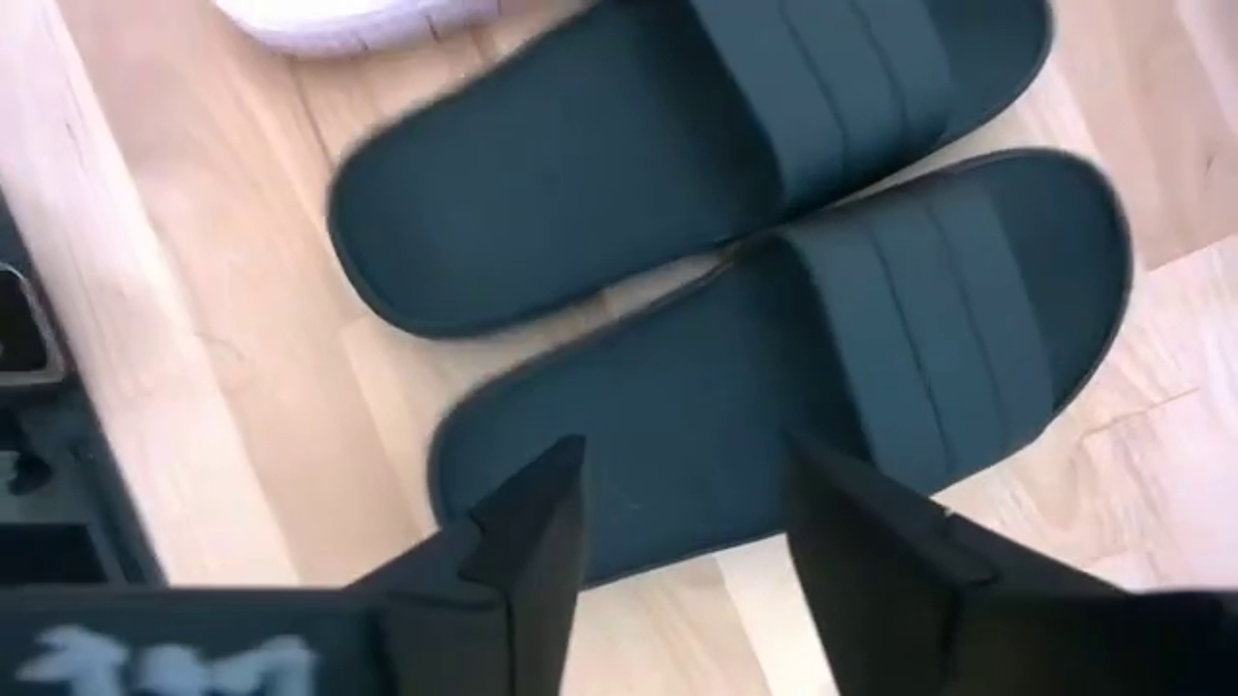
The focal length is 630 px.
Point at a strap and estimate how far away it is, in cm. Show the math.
Pixel: (913, 267)
Opposite edges: (884, 204), (985, 464)
Size in pixels = sqrt((985 - 884)^2 + (464 - 204)^2) = 279 px
Actual size ≈ 8.5 cm
Depth = focal length * actual size / size in pixels = 630 * 8.5 / 279 = 19.2 cm
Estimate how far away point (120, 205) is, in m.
0.222
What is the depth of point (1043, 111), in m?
0.228
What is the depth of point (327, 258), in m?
0.223
